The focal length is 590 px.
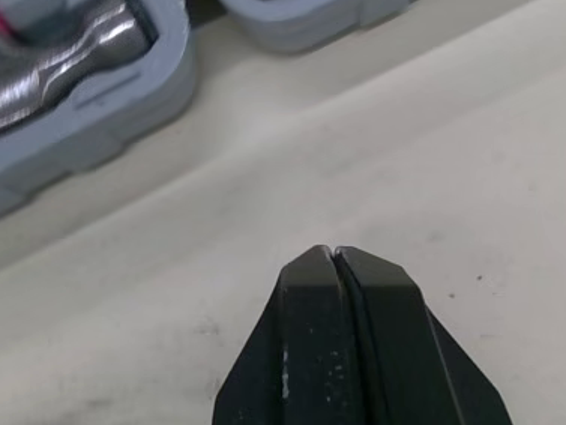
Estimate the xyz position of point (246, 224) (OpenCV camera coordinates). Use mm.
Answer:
(-8, 3, 128)

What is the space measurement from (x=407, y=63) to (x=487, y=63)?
17mm

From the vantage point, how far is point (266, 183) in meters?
0.13

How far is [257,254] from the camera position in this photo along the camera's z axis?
0.414 feet

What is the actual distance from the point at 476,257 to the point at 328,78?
0.05 m

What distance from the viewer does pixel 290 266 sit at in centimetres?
8.6

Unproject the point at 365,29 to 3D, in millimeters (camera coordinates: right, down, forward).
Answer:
(19, -41, 134)

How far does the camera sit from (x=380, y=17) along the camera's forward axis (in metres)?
0.13

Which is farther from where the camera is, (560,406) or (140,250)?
(140,250)

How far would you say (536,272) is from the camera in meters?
0.12

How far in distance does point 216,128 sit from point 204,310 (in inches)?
1.62

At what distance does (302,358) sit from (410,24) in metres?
0.09

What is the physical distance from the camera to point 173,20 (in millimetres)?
127

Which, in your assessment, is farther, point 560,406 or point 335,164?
point 335,164

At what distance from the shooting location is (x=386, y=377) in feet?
0.21

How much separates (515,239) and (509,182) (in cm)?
1.2

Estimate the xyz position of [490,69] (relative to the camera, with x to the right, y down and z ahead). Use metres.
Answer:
(0.045, -0.031, 0.128)

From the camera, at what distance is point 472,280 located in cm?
11.7

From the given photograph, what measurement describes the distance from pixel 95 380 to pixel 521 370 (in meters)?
0.09

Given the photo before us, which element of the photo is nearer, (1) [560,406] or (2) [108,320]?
(1) [560,406]

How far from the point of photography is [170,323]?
0.12 m
